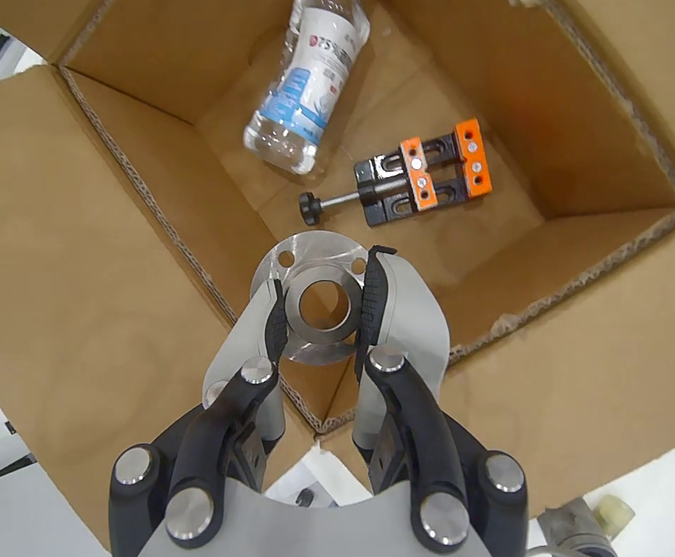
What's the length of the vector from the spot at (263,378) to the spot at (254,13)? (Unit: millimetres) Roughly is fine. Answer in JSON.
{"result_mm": 313}
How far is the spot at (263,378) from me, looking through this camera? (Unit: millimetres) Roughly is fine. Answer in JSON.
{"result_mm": 83}
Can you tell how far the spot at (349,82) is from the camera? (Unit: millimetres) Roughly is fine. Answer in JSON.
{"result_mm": 313}
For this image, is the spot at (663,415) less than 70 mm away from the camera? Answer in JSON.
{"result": false}
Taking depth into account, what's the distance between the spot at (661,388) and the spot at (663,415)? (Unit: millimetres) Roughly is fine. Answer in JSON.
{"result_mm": 18}
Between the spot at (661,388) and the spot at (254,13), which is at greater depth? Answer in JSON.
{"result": "spot at (254,13)"}
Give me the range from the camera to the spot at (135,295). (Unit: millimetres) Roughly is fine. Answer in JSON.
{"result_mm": 192}
